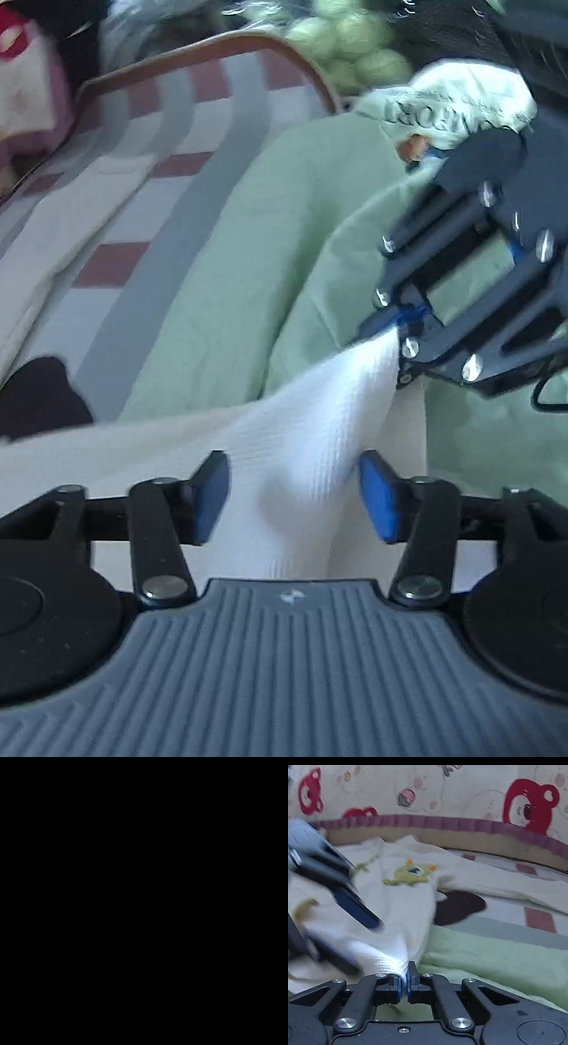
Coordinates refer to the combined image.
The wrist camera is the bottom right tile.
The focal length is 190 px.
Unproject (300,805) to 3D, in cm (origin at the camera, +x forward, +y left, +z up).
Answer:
(73.1, 62.4, 53.4)

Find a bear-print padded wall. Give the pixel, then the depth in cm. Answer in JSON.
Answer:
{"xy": [458, 781], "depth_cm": 51.9}

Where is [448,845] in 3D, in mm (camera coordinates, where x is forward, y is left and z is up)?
(654, -74, 208)

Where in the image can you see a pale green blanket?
[511,966]

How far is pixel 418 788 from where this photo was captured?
573 mm

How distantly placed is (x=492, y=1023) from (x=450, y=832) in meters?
0.644

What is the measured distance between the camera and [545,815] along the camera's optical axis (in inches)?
18.45

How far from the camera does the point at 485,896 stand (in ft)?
1.415

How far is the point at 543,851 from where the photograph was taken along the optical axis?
0.533 m

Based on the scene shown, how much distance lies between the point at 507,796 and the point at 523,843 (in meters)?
0.157

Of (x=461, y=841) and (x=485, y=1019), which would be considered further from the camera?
(x=461, y=841)

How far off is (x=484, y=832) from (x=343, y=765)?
616 mm

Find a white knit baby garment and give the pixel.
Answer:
(404, 898)

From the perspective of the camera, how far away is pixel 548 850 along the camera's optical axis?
0.520m

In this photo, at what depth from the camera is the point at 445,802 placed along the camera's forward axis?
574 millimetres

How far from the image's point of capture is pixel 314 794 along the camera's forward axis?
2.236 feet

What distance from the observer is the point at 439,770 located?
20.45 inches

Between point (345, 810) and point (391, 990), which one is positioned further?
point (345, 810)

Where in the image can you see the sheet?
[458, 908]

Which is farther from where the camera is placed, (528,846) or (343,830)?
(343,830)

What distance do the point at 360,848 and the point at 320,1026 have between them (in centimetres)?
71.4
